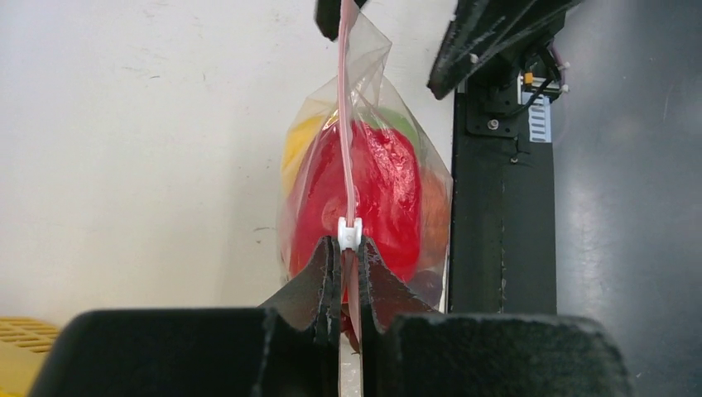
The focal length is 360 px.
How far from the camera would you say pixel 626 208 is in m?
0.48

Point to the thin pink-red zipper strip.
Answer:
(343, 125)

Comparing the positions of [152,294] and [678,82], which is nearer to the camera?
[152,294]

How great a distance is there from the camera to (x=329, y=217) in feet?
0.52

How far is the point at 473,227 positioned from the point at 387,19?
0.33 metres

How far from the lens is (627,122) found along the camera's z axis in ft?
1.66

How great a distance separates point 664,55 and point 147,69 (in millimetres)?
768

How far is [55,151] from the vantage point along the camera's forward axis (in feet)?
1.53

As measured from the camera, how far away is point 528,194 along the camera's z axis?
0.47 metres

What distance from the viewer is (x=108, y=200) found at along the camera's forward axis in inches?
17.89

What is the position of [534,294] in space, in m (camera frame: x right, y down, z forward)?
(0.224, 0.107, 0.447)

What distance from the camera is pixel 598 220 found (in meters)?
0.47

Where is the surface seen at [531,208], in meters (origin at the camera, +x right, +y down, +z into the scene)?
(0.231, 0.000, 0.470)

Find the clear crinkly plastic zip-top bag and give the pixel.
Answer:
(374, 62)

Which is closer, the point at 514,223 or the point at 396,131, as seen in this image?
the point at 396,131

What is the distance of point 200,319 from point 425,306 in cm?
5.6

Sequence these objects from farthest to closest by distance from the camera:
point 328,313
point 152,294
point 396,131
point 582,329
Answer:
point 152,294, point 396,131, point 328,313, point 582,329

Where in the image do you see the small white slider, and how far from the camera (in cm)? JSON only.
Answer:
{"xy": [350, 234], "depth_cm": 13.7}

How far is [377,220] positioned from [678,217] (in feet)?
1.76

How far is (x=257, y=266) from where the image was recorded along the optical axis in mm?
442
